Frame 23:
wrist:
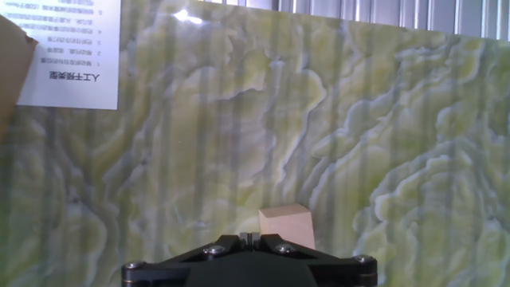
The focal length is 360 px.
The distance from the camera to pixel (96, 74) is 15.4 inches.
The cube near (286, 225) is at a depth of 14.9 inches.
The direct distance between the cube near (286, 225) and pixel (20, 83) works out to 12.3 inches.
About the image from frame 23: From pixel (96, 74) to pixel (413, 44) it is 15.0 inches.
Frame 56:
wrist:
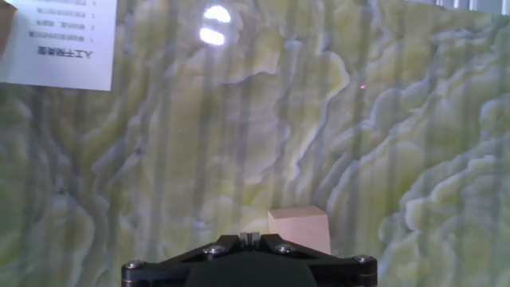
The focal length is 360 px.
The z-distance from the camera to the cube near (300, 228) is 12.6 inches.
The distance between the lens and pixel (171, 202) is 14.1 inches.
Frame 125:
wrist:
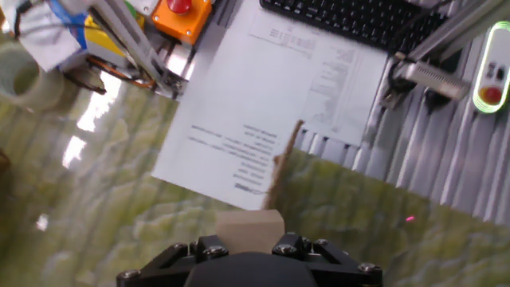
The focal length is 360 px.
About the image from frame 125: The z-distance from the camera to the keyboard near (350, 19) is 25.9 inches.
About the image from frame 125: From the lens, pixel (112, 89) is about 24.9 inches away.
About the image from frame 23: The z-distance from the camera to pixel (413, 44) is 17.9 inches.
